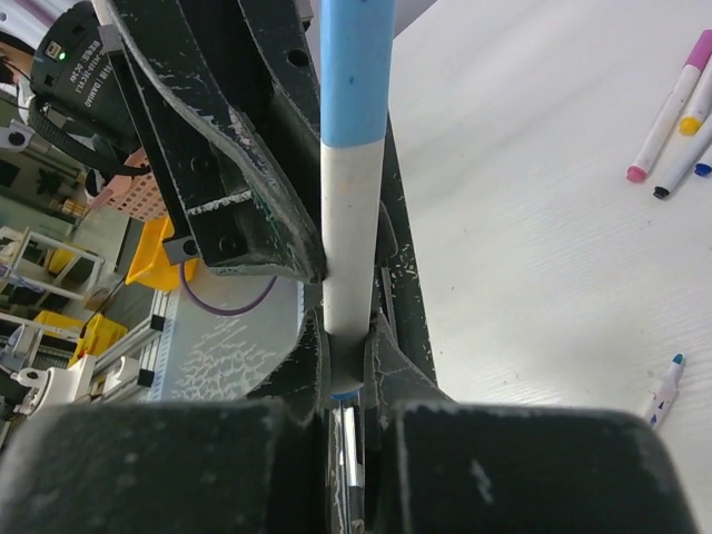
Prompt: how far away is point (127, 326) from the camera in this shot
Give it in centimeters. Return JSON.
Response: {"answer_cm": 335.1}

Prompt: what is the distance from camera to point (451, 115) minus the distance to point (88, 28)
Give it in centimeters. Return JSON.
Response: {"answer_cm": 28.3}

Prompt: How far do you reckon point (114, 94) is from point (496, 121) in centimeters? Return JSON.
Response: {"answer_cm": 35.0}

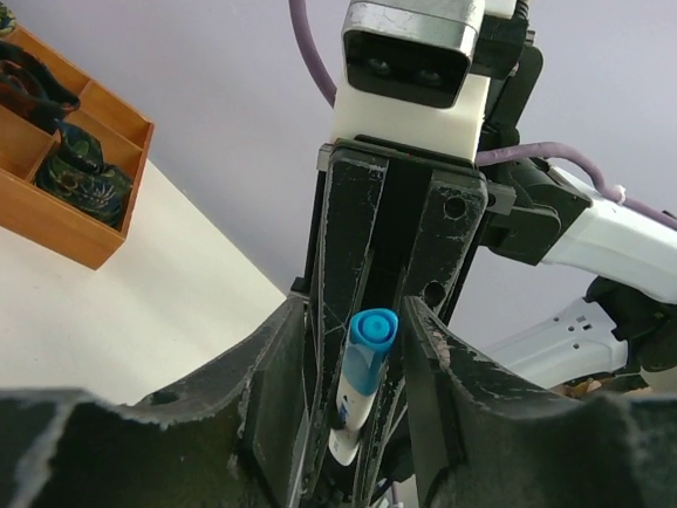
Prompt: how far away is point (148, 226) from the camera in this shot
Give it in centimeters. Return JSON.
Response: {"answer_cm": 55.4}

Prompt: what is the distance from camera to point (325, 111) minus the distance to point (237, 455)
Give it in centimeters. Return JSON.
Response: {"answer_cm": 60.5}

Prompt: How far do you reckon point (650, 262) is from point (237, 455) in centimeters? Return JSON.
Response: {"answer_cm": 37.8}

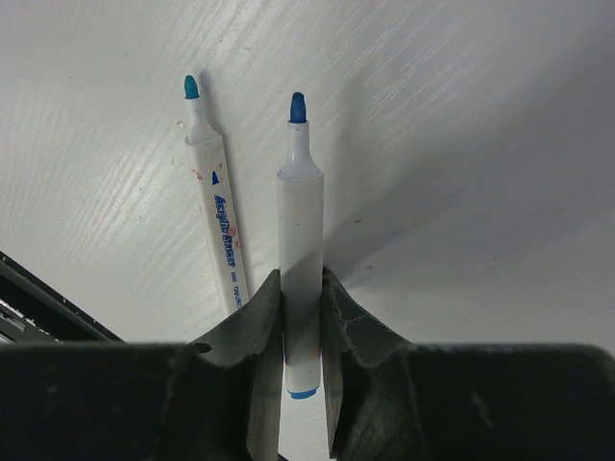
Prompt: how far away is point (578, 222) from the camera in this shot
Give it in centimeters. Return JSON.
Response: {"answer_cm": 11.0}

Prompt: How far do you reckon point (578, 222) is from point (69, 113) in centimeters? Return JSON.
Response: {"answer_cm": 17.7}

